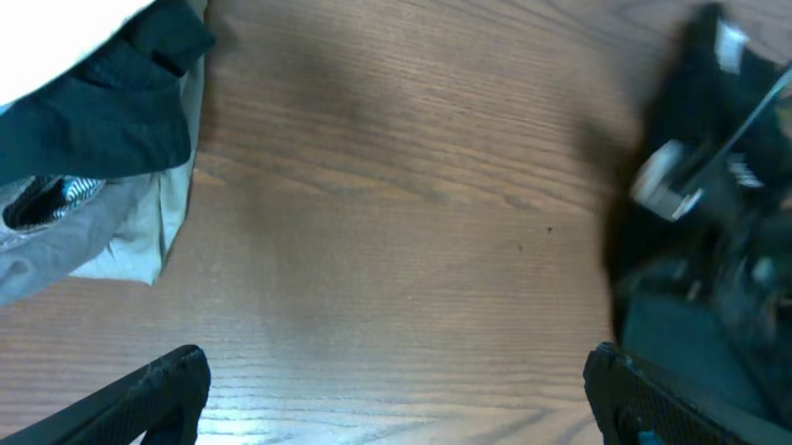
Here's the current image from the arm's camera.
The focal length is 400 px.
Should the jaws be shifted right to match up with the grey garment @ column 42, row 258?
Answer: no
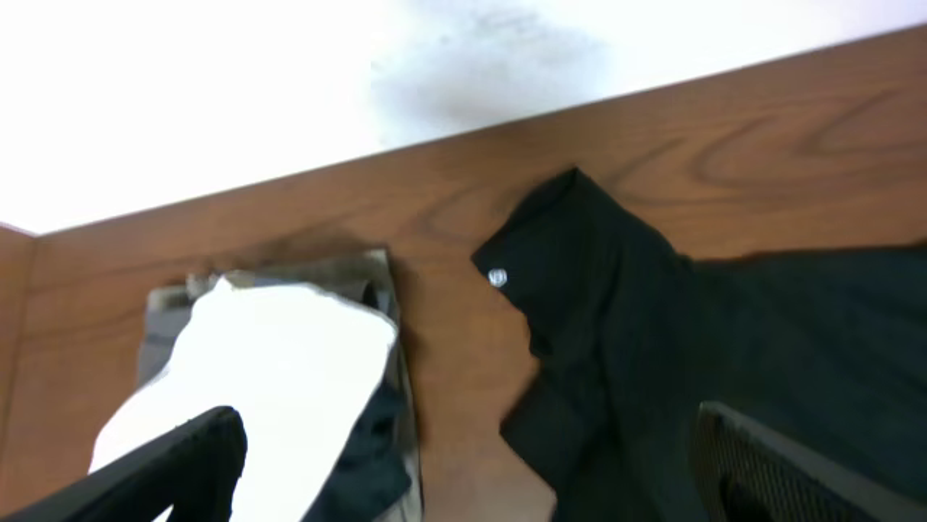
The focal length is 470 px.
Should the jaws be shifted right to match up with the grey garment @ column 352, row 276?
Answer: no
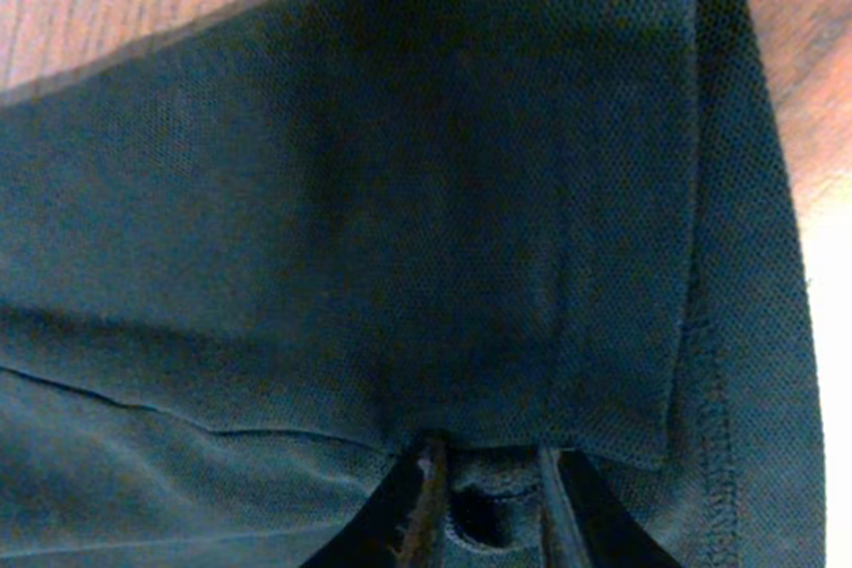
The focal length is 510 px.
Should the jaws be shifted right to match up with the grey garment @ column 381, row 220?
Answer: no
